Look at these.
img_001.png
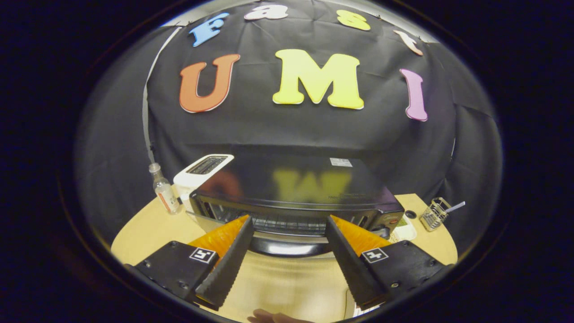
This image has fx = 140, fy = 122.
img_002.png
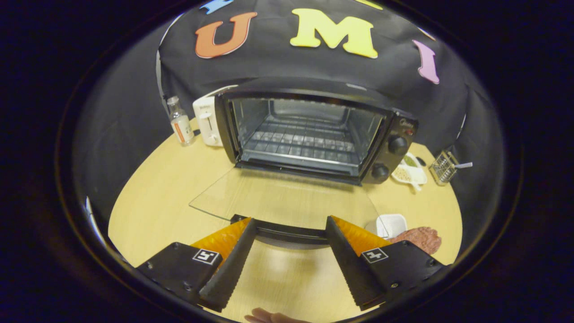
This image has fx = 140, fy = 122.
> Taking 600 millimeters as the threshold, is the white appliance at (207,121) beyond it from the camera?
no
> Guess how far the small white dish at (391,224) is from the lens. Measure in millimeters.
Looks like 200 millimeters.
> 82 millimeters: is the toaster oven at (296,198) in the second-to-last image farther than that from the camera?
yes
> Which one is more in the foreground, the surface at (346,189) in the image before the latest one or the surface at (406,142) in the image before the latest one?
It looks like the surface at (346,189) in the image before the latest one is nearer.
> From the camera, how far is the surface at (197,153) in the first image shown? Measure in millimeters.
It's about 553 millimeters away.
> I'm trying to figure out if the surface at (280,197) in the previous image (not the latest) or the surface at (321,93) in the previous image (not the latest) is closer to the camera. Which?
The nearer one is the surface at (280,197) in the previous image (not the latest).
